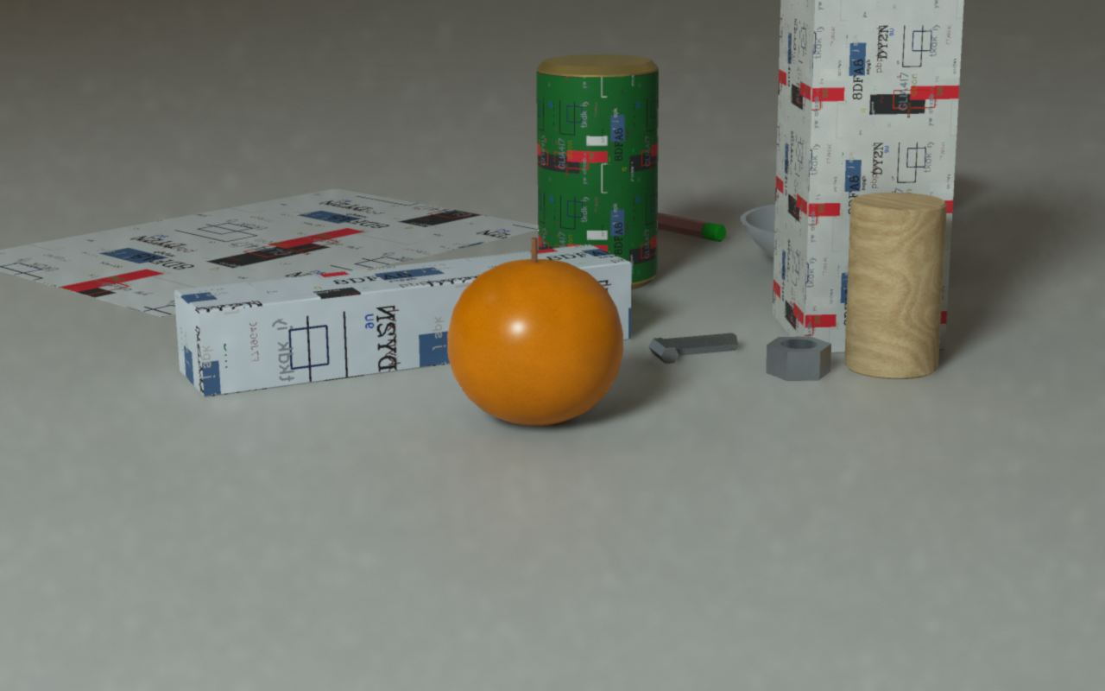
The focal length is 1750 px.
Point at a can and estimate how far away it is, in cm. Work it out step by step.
Position in the image: (599, 156)
Edges: (538, 172), (657, 172)
Span in the image = 657 - 538 = 119 px
Real span ≈ 6.4 cm
Distance = focal length × real span / span in the image = 1750 × 6.4 / 119 = 94.1 cm
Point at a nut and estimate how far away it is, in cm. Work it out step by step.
Position in the image: (798, 358)
Edges: (767, 358), (830, 358)
Span in the image = 830 - 767 = 63 px
Real span ≈ 2.9 cm
Distance = focal length × real span / span in the image = 1750 × 2.9 / 63 = 80.6 cm
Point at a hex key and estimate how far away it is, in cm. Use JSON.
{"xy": [691, 345], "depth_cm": 82.9}
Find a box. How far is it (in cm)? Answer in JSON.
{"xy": [345, 320], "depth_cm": 79.1}
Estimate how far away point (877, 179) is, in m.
0.809
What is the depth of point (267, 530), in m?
0.618
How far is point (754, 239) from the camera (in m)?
0.988
